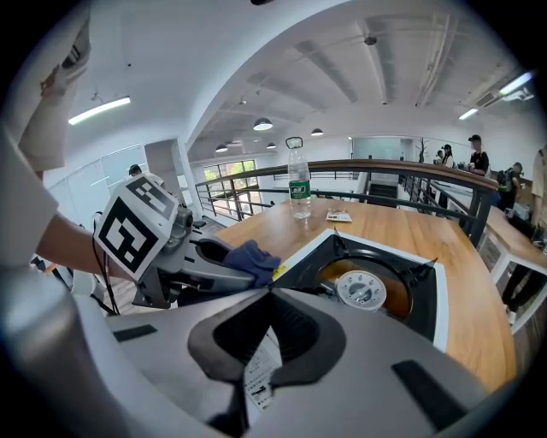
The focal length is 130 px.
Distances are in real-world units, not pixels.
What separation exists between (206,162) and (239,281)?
6.415m

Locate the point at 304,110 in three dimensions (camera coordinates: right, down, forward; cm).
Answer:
(123.4, -456.8, 416.0)

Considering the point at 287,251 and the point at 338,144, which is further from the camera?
the point at 338,144

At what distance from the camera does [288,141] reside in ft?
1.451

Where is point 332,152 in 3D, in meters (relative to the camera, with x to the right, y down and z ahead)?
(2.665, -3.273, 5.210)

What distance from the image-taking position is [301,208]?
0.545 metres

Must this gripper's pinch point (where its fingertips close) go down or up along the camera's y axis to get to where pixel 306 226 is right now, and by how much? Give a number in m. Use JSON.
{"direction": "up", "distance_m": 0.043}

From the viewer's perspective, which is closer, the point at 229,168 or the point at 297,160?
the point at 297,160

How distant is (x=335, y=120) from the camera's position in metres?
4.297

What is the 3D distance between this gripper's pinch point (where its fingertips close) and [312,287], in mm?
70

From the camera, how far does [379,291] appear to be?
13.0cm

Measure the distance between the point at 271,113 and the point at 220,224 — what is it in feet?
15.095

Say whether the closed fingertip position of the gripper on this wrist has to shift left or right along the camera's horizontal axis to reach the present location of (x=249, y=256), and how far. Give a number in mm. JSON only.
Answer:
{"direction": "left", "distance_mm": 26}

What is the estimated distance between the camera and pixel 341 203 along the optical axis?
677mm

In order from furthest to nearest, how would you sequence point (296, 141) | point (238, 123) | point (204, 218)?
point (238, 123) > point (204, 218) > point (296, 141)

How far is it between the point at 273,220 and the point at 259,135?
22.451 ft

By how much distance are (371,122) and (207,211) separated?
681.2cm

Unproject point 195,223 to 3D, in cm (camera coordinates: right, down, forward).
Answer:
(-72.4, 0.0, 107.7)

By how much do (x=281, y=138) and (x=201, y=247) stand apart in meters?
7.506

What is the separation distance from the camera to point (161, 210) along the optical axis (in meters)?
0.102

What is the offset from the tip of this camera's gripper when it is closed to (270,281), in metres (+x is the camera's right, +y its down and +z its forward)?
(0.002, 0.032, 0.074)

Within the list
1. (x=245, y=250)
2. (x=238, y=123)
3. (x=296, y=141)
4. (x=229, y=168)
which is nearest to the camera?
(x=245, y=250)

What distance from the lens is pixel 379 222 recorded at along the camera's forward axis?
16.90 inches

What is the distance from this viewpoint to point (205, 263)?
0.135 metres

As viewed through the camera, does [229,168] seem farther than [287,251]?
Yes

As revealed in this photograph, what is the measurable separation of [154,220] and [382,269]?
28.6cm

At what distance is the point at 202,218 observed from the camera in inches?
136.66
